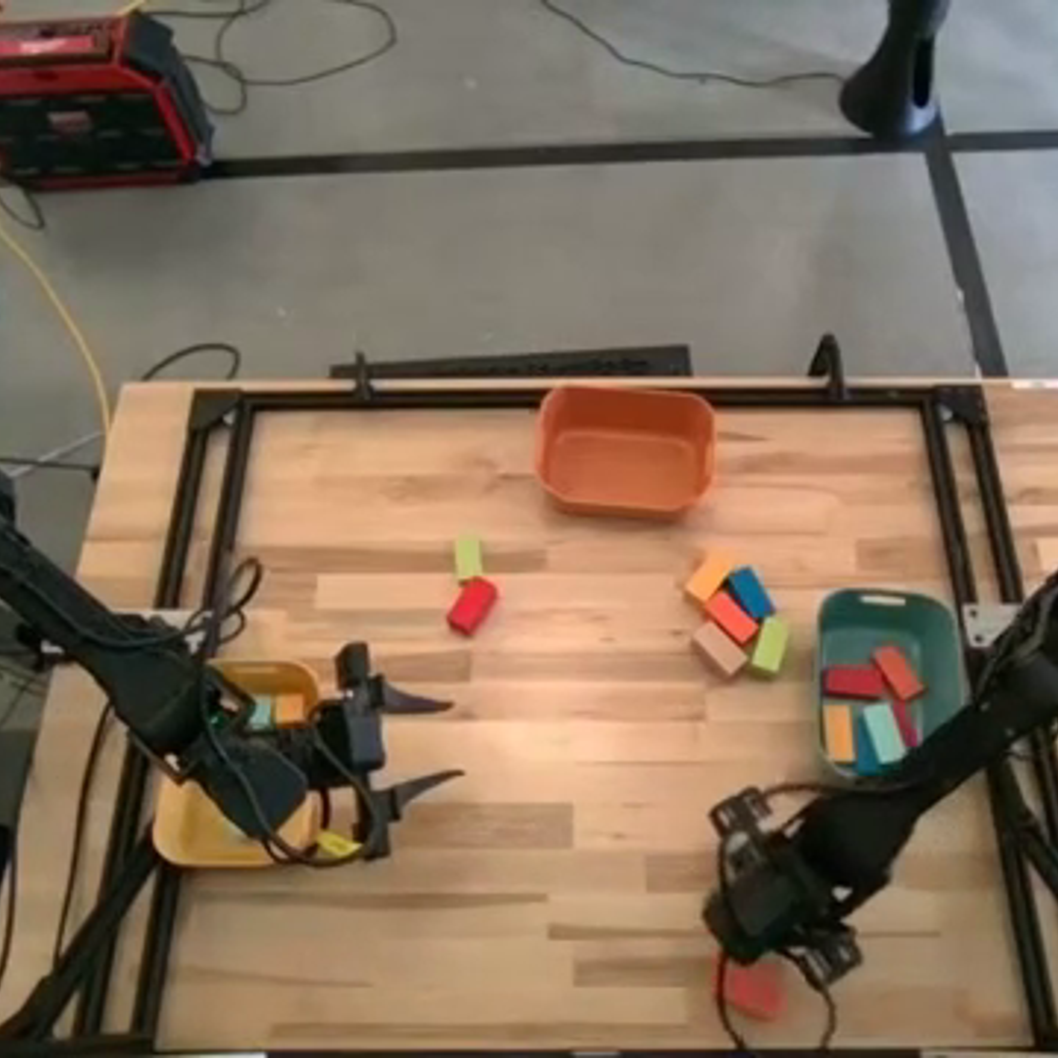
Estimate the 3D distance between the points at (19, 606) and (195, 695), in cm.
14.1
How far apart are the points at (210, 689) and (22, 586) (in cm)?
15.5
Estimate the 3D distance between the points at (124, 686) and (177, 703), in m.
0.04
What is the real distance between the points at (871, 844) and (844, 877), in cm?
3.3
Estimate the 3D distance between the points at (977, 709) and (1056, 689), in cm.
5.3
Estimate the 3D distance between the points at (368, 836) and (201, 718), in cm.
16.3
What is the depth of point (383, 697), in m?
0.81
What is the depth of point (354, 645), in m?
0.80
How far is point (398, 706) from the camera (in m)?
0.81
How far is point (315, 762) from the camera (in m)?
0.76
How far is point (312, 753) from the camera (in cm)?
76.5
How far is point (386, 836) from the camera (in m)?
0.76
